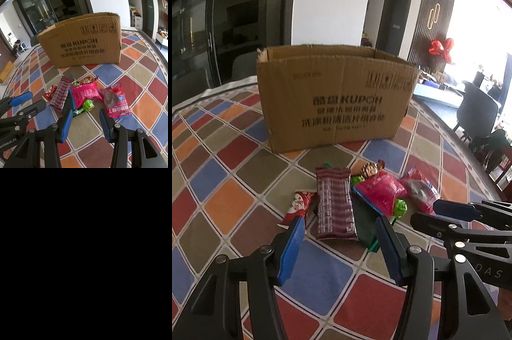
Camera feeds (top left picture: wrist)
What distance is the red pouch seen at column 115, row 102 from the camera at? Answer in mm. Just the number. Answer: 150
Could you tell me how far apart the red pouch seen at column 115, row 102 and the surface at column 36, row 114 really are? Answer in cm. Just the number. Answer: 14.7
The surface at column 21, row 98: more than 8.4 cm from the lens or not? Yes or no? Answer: yes
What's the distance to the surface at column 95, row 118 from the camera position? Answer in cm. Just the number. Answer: 15.9
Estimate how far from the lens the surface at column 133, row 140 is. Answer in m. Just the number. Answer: 0.056
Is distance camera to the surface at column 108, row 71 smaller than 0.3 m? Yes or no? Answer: yes
